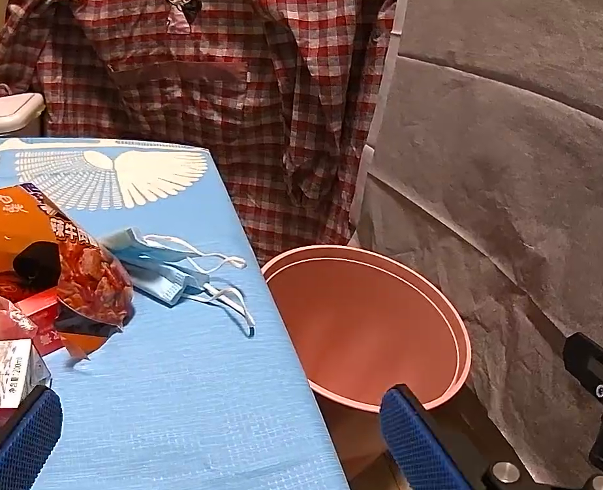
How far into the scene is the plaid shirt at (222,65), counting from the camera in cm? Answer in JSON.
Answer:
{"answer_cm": 69.3}
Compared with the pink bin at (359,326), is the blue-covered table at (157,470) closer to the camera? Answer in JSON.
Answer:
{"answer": true}
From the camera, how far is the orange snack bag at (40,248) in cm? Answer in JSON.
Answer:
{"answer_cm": 21.9}
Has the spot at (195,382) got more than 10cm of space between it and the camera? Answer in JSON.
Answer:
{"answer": true}
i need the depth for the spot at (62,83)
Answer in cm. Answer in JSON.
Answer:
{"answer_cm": 71.9}
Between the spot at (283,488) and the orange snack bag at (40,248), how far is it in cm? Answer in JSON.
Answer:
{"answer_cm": 21.0}
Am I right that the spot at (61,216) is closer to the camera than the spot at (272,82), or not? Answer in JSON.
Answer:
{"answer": true}
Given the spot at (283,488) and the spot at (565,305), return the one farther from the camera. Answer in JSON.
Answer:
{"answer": "spot at (565,305)"}
